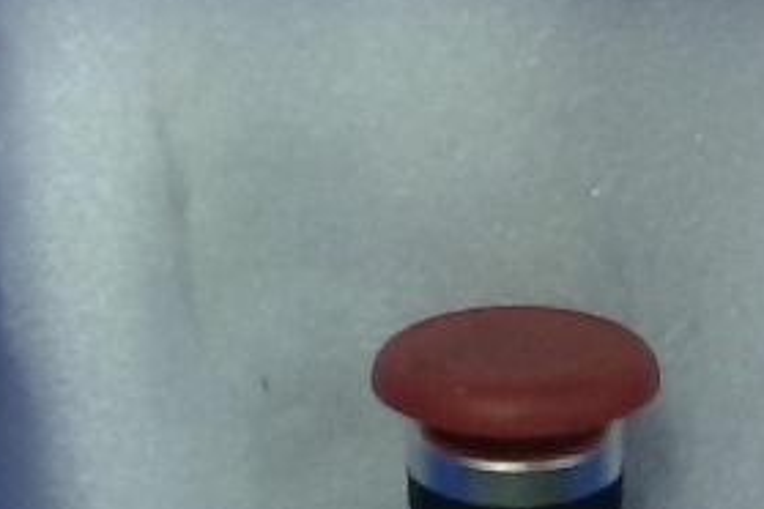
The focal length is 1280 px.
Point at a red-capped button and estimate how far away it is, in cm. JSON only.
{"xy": [507, 379], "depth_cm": 17.0}
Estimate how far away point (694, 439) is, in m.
0.21
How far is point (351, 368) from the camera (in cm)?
21.2
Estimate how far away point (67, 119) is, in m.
0.20
